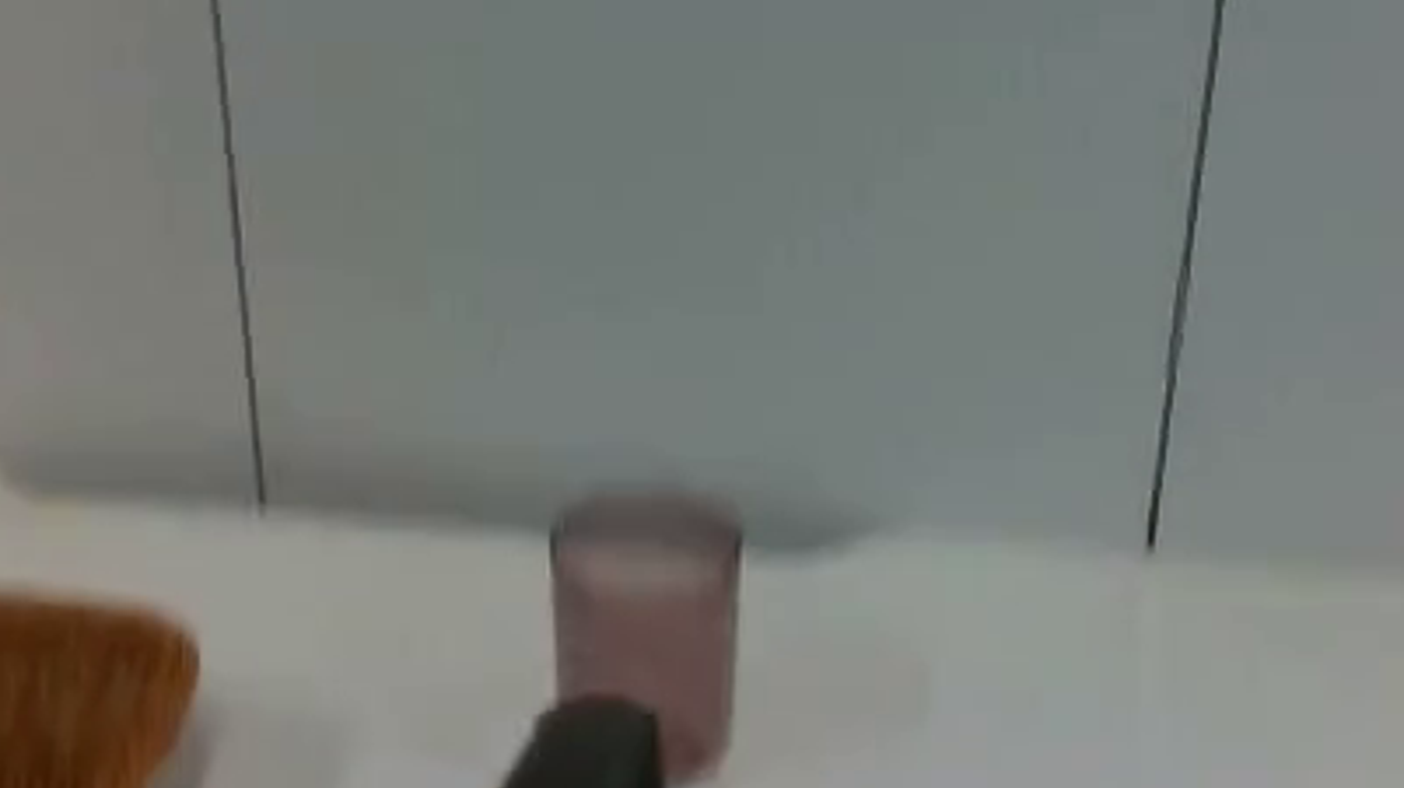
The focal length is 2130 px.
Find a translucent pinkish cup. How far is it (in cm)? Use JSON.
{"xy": [642, 558], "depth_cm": 79.3}
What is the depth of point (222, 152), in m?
0.91
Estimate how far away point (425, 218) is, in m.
0.91
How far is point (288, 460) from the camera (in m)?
0.98
